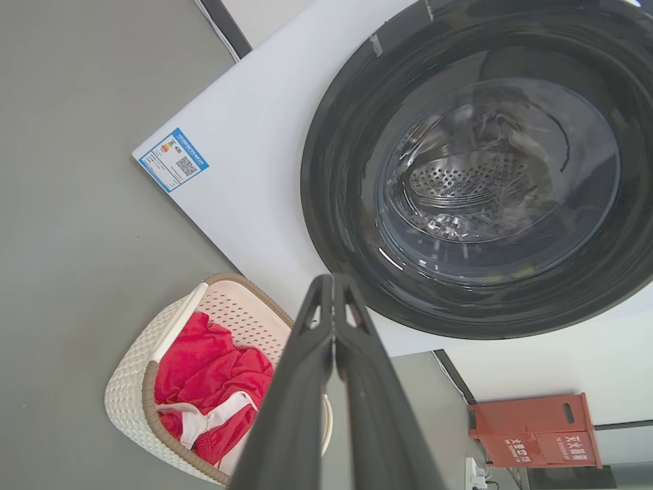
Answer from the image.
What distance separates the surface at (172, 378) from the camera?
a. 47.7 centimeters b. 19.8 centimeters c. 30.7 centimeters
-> a. 47.7 centimeters
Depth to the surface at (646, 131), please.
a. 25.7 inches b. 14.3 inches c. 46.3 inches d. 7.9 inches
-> b. 14.3 inches
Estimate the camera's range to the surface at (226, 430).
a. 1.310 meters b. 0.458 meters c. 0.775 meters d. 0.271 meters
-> b. 0.458 meters
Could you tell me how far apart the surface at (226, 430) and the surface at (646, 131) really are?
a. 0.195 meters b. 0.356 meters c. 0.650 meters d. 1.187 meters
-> c. 0.650 meters
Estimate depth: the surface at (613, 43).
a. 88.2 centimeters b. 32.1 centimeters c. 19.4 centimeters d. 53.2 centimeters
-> b. 32.1 centimeters
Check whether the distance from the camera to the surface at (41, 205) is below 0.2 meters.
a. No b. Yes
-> a. No
